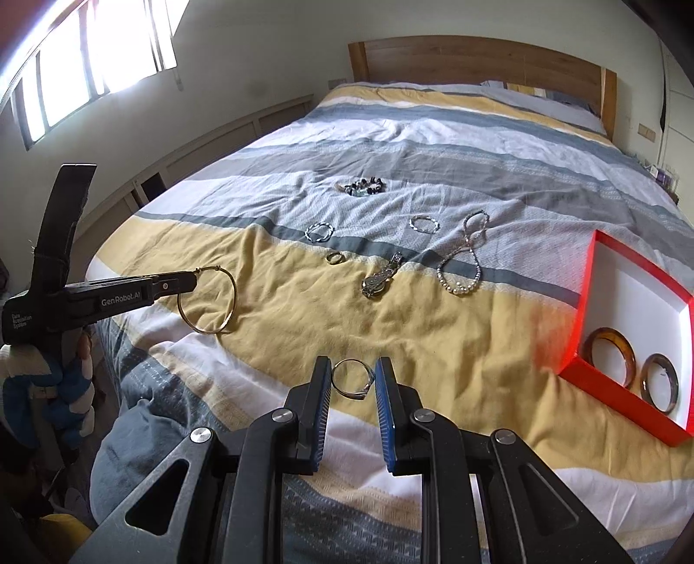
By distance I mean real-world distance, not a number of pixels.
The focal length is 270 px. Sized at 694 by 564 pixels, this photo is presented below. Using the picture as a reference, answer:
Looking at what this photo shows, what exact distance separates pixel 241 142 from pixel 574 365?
190.6 cm

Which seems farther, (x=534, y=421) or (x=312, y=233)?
(x=312, y=233)

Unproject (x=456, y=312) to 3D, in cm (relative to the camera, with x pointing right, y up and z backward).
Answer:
(9.7, -1.5, -23.8)

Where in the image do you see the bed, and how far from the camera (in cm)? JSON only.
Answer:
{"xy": [434, 143], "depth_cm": 57.9}

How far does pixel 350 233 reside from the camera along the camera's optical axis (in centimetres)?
34.5

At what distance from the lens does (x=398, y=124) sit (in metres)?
0.764

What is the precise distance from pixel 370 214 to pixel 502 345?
0.823ft

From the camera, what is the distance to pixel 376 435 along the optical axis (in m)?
0.176

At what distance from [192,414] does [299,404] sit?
0.176 metres

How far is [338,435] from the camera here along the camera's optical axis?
179 millimetres

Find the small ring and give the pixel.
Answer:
[335,257]

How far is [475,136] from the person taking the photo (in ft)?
2.026

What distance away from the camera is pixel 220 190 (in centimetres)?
55.3

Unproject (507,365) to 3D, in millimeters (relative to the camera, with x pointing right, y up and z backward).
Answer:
(125, -56, -186)

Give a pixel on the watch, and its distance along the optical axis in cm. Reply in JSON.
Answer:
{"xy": [381, 278], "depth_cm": 28.2}

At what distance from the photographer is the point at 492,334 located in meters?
0.214

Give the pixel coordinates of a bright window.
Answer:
(87,57)

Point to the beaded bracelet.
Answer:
(361,188)

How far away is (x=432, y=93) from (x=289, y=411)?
5.126 feet

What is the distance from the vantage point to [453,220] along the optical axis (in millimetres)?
338

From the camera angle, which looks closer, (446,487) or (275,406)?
(446,487)

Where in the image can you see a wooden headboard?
(477, 57)

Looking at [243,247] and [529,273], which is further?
[243,247]
